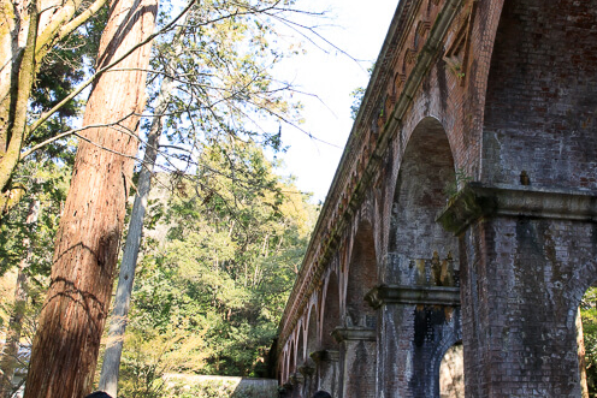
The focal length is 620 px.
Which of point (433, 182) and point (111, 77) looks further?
point (433, 182)

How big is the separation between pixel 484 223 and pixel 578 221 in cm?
103

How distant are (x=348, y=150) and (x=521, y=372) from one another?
32.0 feet

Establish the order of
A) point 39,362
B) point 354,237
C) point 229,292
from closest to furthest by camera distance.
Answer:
point 39,362, point 354,237, point 229,292

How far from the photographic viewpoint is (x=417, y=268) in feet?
32.5

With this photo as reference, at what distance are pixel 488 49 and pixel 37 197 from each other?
12.0 m

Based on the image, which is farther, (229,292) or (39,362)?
(229,292)

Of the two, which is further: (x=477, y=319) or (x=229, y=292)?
(x=229, y=292)

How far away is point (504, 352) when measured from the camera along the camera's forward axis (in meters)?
5.64

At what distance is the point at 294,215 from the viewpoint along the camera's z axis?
35.5 m

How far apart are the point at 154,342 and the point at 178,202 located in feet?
20.1

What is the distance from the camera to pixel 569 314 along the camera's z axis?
5.86 metres

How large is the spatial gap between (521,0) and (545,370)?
11.7 ft

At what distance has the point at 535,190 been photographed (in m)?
5.95

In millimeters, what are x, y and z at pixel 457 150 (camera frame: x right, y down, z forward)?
(1841, -554, 6995)

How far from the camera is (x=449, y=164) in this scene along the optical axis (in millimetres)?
9383

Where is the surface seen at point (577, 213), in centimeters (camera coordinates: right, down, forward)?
(284, 15, 607)

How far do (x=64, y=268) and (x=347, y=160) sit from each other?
10.9 metres

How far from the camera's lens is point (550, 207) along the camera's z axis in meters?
6.03

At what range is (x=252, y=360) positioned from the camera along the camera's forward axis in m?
37.6

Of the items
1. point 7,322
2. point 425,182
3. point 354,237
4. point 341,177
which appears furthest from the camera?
point 7,322

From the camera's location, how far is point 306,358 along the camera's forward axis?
70.8 feet

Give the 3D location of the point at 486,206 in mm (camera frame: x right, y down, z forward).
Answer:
(1853, 74, 5951)
